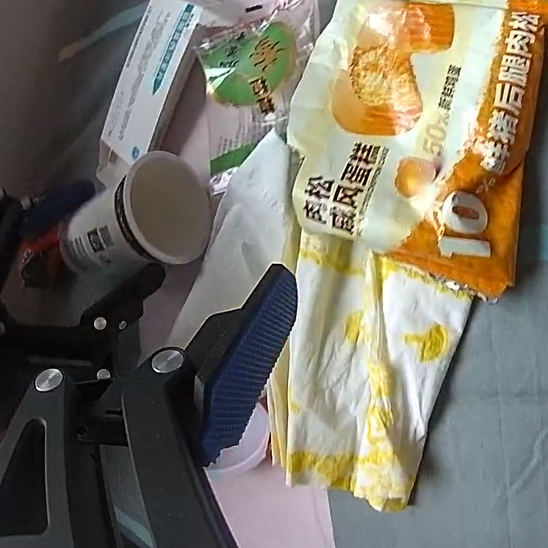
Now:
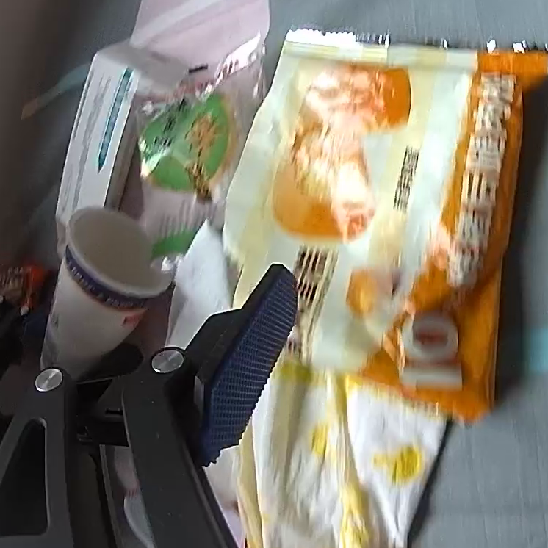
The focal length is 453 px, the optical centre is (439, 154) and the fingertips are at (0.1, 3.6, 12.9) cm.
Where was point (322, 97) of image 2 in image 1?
[378, 25]
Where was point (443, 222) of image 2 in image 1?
[479, 120]
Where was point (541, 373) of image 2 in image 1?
out of view
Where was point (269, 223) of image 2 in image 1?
[329, 123]
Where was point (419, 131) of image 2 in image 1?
[461, 51]
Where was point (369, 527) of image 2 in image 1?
[395, 410]
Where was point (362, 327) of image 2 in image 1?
[408, 204]
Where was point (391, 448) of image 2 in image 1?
[421, 327]
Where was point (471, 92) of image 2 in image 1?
[503, 23]
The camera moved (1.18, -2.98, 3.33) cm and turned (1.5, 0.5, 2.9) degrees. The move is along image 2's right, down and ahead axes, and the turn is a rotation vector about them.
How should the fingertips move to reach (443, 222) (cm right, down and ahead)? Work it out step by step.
Match in image 1: (479, 120)
Lens distortion: small
With the camera's turn undone = (479, 120) rotated by (-1.5, -0.5, -2.9) degrees = (473, 130)
Parallax in y = 130 - 222 = -92 px
Pixels from centre = 130 - 154 = -24 px
Depth = (focal length * move down - pixels from centre * move ahead) / parallax = (453 * (-2.98) - (-24) * 3.33) / (-92) = (-1349.94 - (-79.92)) / (-92) = -1270.02 / (-92) = 13.8 cm
Right of the camera = (x - centre x) * depth / focal length = (443 - 439) * 13.8 / 453 = 0.1 cm
Down from the camera = (y - centre y) * depth / focal length = (222 - 154) * 13.8 / 453 = 2.1 cm
From the fingertips = (right, down, depth) - fingertips = (0.1, 2.1, 13.8) - (0.1, 3.6, 12.9) = (0.0, -1.5, 0.9) cm
Between the fingers? maybe
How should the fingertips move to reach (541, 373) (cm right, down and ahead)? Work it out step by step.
Match in image 1: out of view, so can't triangulate
Estimated depth ≈ 13.7 cm
Right of the camera ≈ 3.4 cm
Down from the camera ≈ 7.4 cm
From the fingertips = (right, down, depth) - fingertips = (3.4, 7.4, 13.7) - (0.1, 3.6, 12.9) = (3.3, 3.8, 0.8) cm
Between the fingers? no
